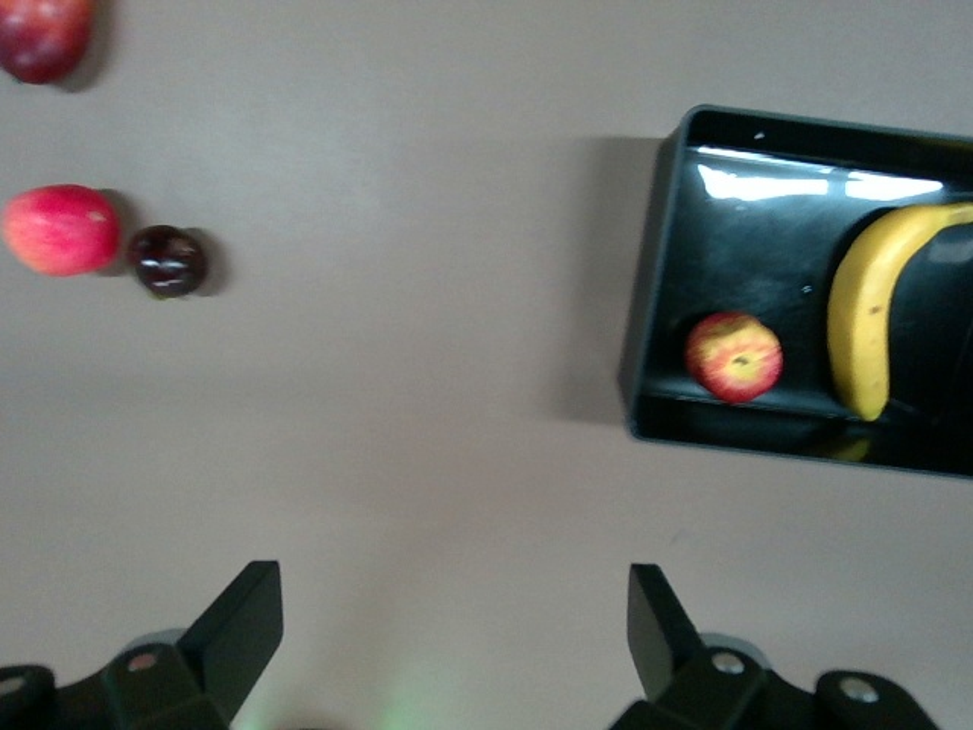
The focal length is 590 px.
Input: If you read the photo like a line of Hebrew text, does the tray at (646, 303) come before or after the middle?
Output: Before.
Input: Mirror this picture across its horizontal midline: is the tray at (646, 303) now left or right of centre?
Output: Right.
